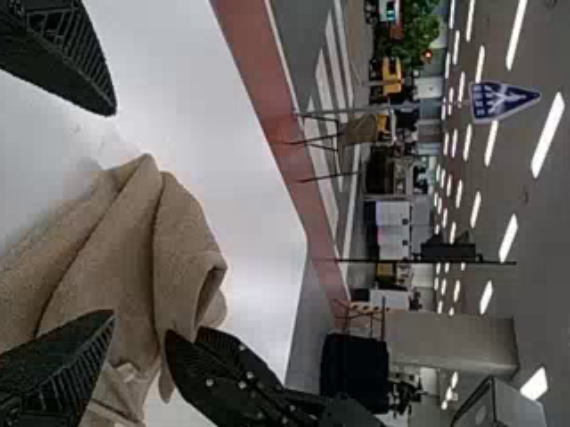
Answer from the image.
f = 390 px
**Estimate the true distance between the spot at pixel <398, 281> and the spot at pixel <203, 351>.
A. 4.98 m B. 2.89 m C. 8.58 m D. 14.77 m**
C

**Of the two, the rumpled towel at <114, 257> and the spot at pixel <567, 260>, which is closest to the camera?
A. the rumpled towel at <114, 257> B. the spot at pixel <567, 260>**
A

**Tell me the distance between the camera and the spot at pixel <257, 47>.
A. 4.01 m B. 2.86 m**
B

**Figure out the depth difference between the spot at pixel <447, 143> and the closer spot at pixel <522, 177>
A. 2.63 m B. 9.46 m C. 4.99 m**
A

**I need to know which is nearer the camera, the spot at pixel <542, 24> or the spot at pixel <398, 281>.
A. the spot at pixel <542, 24> B. the spot at pixel <398, 281>**
A

**need distance the spot at pixel <522, 177> to the spot at pixel <257, 47>
A. 2.09 m B. 4.48 m C. 9.58 m D. 20.48 m**
B

**How far is the rumpled towel at <114, 257> located from the spot at pixel <542, 24>?
A. 6.05 m B. 8.81 m**
A

